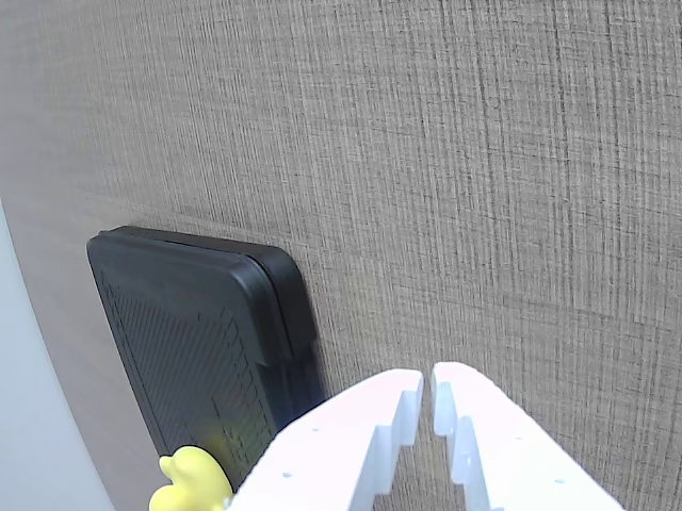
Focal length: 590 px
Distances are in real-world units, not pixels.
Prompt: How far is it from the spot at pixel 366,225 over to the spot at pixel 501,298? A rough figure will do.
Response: 3 cm.

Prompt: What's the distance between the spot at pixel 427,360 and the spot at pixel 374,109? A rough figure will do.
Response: 6 cm.

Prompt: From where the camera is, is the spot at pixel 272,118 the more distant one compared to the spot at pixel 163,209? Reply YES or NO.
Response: NO.

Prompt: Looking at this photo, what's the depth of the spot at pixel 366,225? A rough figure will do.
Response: 13 cm.

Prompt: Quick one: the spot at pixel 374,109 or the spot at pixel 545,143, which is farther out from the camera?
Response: The spot at pixel 374,109.

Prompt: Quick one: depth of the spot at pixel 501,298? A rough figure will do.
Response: 11 cm.

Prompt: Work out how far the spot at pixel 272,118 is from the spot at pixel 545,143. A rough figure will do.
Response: 7 cm.

